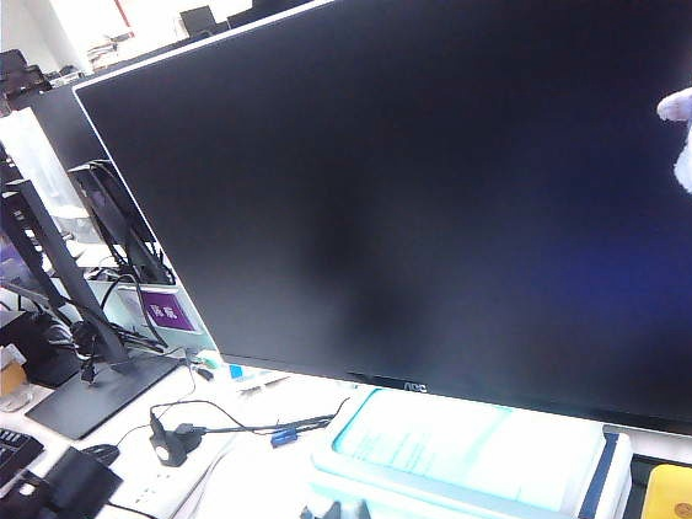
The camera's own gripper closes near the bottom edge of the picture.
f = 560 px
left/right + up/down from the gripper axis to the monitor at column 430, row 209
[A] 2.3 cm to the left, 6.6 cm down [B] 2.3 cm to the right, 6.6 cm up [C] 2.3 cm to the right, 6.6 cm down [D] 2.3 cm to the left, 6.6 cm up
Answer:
[C] 2.3 cm to the right, 6.6 cm down
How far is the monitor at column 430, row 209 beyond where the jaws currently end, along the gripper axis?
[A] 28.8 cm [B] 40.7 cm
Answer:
[A] 28.8 cm
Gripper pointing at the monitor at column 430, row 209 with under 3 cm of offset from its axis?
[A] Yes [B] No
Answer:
[B] No
